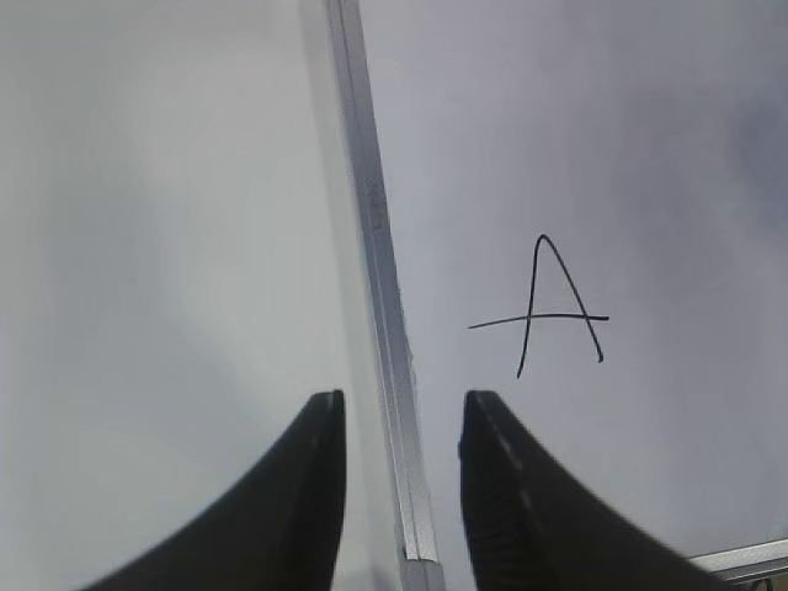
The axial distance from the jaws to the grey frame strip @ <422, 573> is 178 millimetres.
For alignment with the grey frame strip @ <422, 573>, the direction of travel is right.
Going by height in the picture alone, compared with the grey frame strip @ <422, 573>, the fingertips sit higher.
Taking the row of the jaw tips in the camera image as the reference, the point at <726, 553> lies below it.
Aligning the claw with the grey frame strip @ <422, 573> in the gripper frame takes 14 millimetres to the right and 227 millimetres down.
